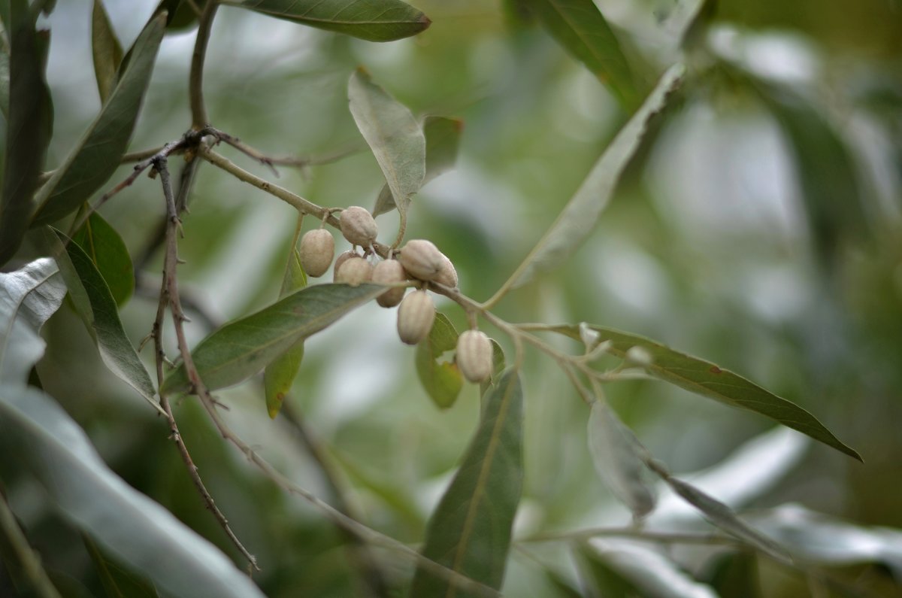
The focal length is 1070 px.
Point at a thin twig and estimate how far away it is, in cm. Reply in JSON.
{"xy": [158, 349], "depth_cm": 22.8}
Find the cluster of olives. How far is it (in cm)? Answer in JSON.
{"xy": [397, 273], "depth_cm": 21.5}
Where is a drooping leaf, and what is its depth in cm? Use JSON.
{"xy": [716, 385], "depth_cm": 22.7}
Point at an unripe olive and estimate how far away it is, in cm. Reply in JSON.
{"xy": [416, 317], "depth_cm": 21.1}
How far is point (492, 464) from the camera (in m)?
0.224
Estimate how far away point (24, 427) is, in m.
0.191
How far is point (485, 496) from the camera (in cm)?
22.3
